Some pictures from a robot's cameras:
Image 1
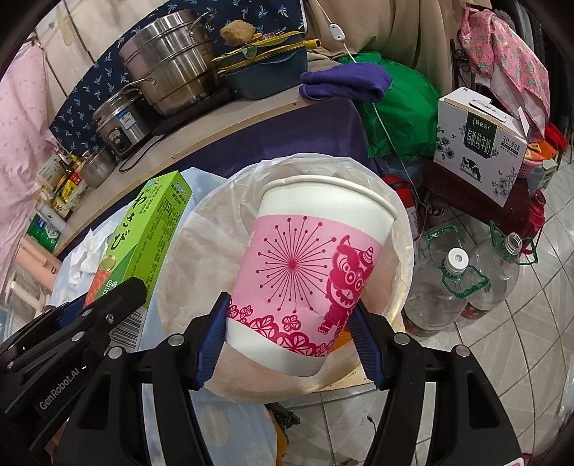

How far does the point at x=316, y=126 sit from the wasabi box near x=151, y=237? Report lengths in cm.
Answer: 50.5 cm
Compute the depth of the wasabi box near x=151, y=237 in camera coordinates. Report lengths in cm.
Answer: 13.4 cm
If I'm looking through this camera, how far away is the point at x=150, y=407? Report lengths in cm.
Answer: 15.5 cm
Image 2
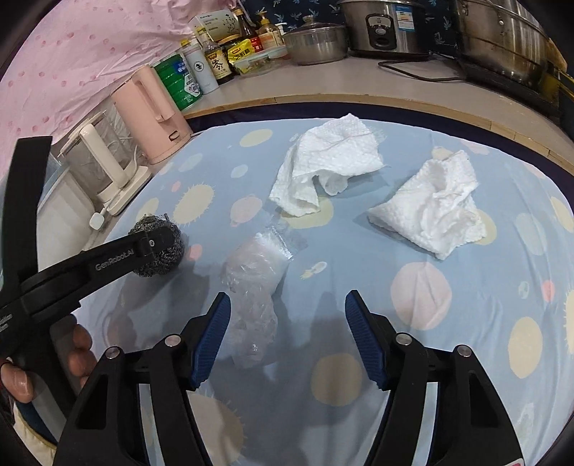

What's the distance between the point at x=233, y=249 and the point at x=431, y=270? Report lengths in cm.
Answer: 16.1 cm
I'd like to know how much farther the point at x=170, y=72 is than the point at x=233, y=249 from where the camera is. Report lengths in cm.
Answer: 24.0 cm
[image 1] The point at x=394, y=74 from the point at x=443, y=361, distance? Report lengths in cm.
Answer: 77.6 cm
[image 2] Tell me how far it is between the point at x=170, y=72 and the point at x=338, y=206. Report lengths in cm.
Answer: 64.0 cm
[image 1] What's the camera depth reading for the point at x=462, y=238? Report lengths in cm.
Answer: 83.8 cm
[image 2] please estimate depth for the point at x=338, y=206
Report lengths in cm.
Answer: 18.6 cm
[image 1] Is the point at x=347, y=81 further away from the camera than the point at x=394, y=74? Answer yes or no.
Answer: no
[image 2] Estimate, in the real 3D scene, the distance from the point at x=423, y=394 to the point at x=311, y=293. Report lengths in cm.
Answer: 10.7 cm
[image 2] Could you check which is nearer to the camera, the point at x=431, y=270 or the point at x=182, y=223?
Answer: the point at x=431, y=270
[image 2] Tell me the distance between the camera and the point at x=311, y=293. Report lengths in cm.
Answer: 14.9 cm
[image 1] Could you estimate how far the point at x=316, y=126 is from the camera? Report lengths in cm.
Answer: 51.3 cm
